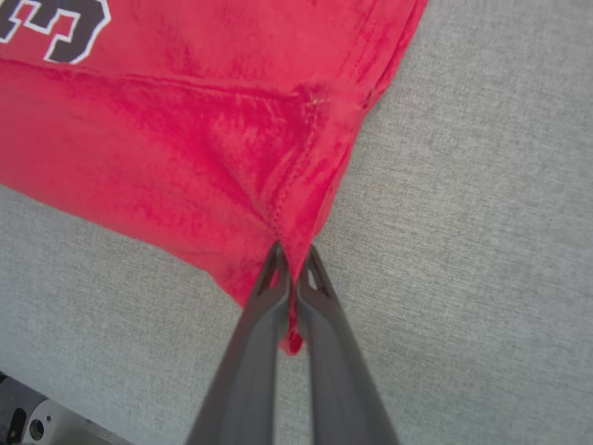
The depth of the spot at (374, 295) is 0.140 m.
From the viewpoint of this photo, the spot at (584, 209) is 0.131 m away.
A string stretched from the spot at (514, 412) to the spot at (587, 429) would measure 0.032 m.
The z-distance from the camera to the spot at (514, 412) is 0.132 m.
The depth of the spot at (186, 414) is 0.154 m.
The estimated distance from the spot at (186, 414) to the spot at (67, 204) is 0.127 m.
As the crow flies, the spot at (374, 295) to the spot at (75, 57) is 0.191 m.
